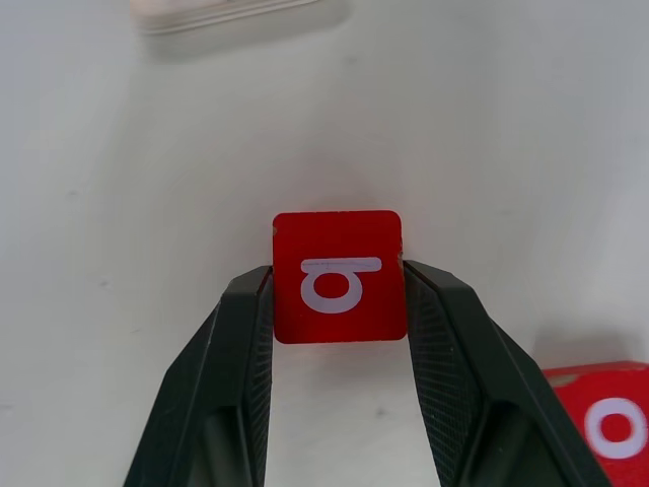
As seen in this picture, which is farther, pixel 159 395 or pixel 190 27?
pixel 190 27

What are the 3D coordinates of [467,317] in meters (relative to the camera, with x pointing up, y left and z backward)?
(-0.013, -0.026, -0.069)

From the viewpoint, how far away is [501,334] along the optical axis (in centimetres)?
7.0

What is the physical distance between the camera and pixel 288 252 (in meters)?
0.096

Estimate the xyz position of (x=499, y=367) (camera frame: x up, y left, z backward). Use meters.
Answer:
(-0.019, -0.028, -0.061)

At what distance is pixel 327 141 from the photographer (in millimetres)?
113

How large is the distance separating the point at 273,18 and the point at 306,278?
0.244 ft

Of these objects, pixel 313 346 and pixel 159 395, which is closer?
pixel 159 395

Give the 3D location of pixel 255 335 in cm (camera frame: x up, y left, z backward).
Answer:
(-1.6, 1.1, -6.9)

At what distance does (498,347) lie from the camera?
64 millimetres

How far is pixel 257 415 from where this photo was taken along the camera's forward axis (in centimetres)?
6.8

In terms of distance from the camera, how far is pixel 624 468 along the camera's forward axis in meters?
0.089

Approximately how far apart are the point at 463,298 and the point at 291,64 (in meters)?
0.081

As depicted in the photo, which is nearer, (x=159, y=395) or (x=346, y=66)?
(x=159, y=395)

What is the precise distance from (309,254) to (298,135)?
0.122 ft

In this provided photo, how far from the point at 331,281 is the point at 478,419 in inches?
1.74

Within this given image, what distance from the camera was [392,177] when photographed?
112 millimetres

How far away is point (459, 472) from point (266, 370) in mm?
38

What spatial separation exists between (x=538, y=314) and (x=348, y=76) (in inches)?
3.29

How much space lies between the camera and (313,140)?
0.113 m

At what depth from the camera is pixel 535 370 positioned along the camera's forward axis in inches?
2.44
